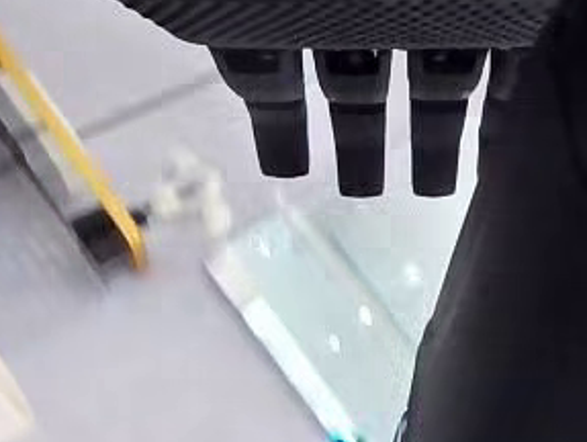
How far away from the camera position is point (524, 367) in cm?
6.0

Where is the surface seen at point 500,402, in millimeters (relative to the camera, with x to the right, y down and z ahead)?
(22, 19, 64)

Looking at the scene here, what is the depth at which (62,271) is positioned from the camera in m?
0.787

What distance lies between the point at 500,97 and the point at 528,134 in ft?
0.247

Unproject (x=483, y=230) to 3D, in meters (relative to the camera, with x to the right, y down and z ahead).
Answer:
(0.019, 0.001, 0.062)

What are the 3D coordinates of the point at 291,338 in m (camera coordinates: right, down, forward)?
(0.000, 0.142, 0.776)

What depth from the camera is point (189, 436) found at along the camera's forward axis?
2.351 feet

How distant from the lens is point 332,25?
0.085 meters

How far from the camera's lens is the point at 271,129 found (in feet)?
0.511

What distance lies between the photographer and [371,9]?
0.078 meters

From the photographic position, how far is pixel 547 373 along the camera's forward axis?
0.059 meters

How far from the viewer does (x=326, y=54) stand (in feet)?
0.437

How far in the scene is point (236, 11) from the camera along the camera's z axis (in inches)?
3.09
